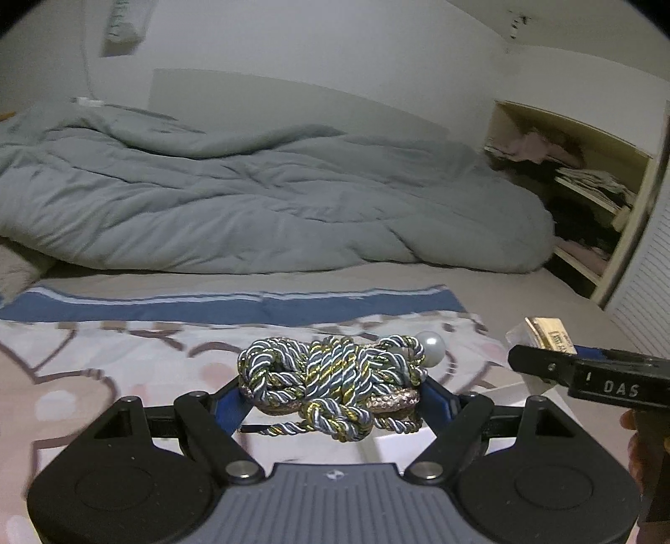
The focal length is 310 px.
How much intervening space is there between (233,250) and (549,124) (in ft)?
4.63

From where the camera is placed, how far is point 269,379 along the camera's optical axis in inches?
4.76

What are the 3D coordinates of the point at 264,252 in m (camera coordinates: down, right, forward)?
(-0.101, -0.134, 0.587)

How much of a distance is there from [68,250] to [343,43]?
1.04 meters

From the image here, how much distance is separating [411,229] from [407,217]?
0.107 feet

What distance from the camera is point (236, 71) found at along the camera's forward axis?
0.76 meters

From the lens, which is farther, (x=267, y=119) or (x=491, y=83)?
(x=491, y=83)

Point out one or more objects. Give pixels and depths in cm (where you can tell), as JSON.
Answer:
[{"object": "pearl bead", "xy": [431, 355]}, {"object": "cartoon-print blanket", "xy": [84, 367], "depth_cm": 28.8}, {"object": "rumpled grey duvet", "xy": [250, 208], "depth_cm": 58.7}]

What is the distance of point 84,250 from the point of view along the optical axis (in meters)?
0.41

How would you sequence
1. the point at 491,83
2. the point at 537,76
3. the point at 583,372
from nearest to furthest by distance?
the point at 583,372 → the point at 537,76 → the point at 491,83

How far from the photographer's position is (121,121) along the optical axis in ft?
1.83

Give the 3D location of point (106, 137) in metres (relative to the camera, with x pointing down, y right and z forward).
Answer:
(-0.405, -0.548, 0.524)

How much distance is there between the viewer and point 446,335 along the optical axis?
0.51 m

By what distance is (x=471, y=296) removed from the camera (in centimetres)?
69.1

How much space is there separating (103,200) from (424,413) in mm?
596

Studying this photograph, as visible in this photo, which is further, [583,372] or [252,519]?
[583,372]

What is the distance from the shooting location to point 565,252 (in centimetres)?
95.4

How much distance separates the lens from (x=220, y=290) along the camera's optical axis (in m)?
0.51
